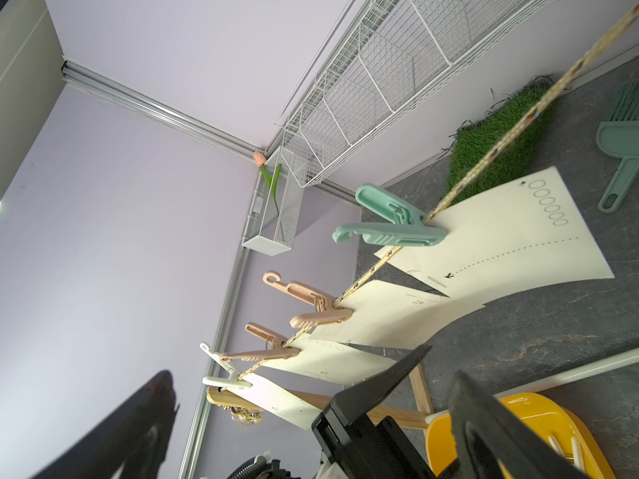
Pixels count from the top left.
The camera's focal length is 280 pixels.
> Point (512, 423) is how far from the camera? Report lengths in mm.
78mm
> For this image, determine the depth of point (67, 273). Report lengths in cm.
64.9cm
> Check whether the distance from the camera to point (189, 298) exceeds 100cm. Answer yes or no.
no
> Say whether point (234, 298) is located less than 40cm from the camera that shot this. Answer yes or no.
no
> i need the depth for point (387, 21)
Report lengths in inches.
18.5in
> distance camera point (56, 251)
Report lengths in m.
0.645m
